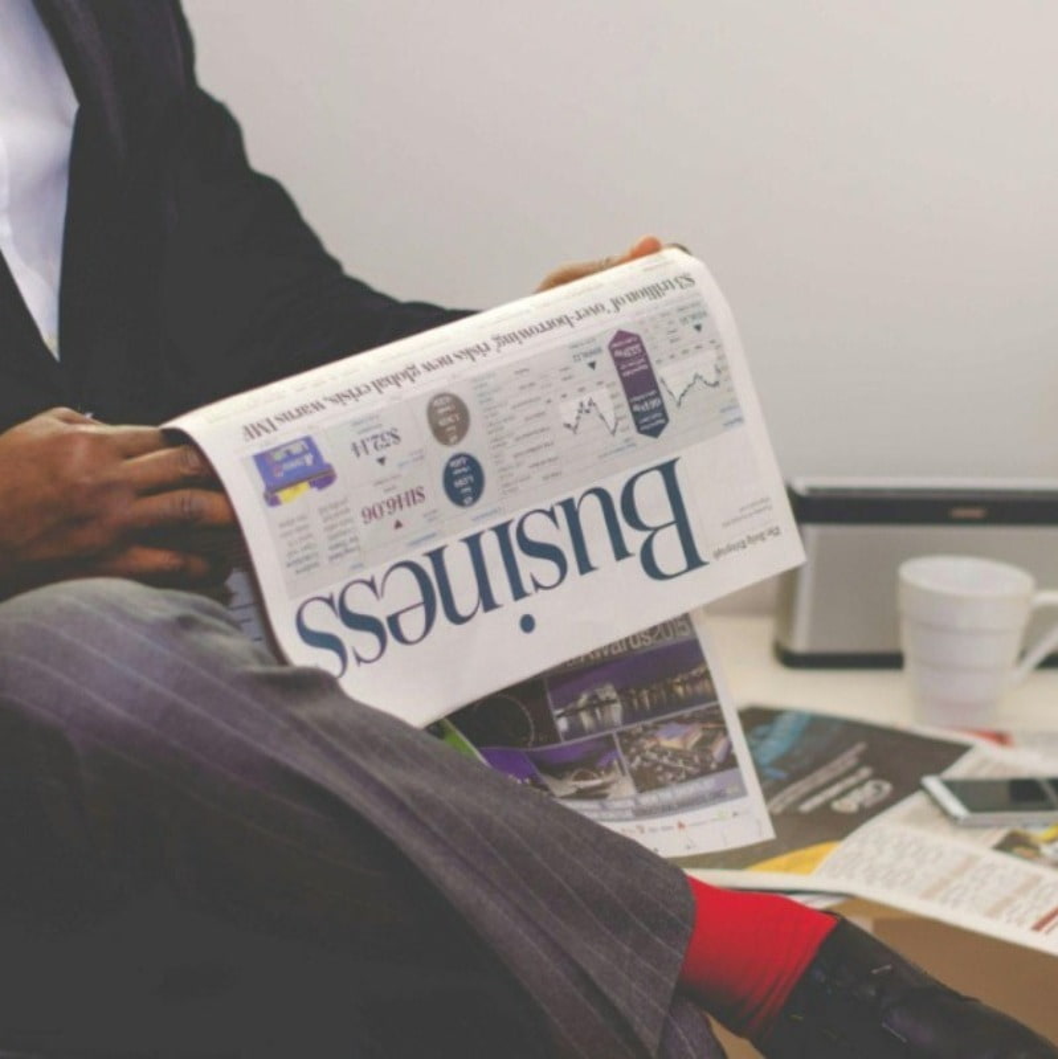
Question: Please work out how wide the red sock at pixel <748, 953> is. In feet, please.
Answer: 0.3 feet

